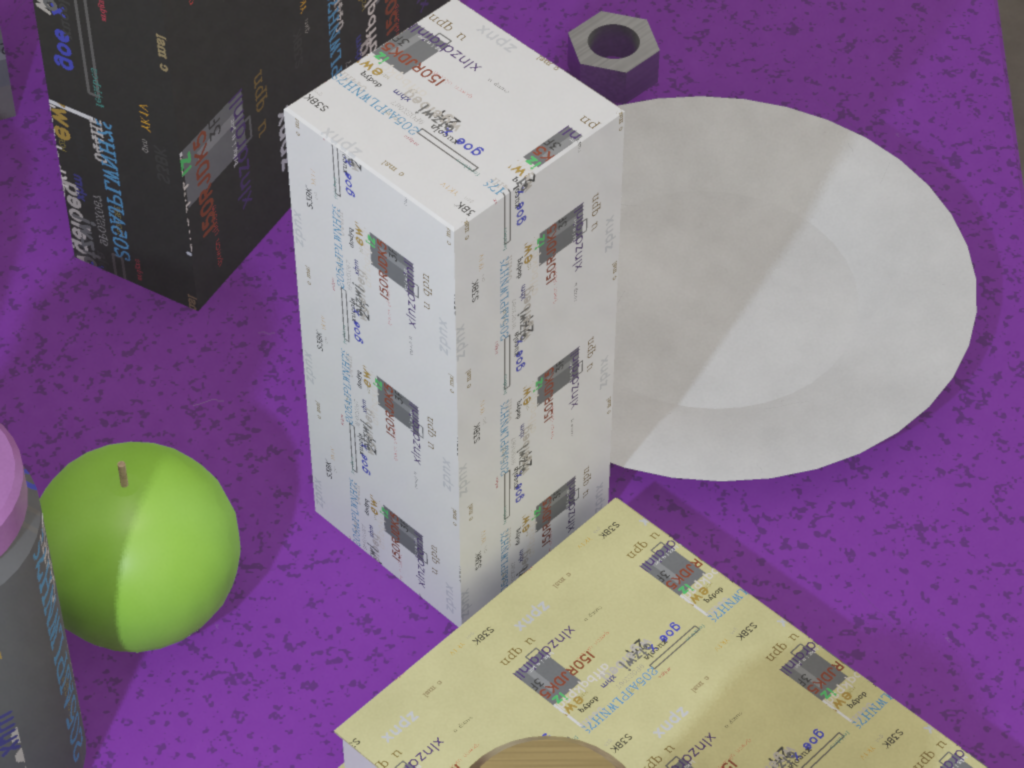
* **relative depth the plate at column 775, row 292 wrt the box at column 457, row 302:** 8 inches.
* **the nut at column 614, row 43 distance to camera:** 44 inches.
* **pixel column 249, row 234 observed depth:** 41 inches.
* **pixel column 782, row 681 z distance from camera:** 36 inches.
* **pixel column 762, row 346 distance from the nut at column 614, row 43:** 7 inches.
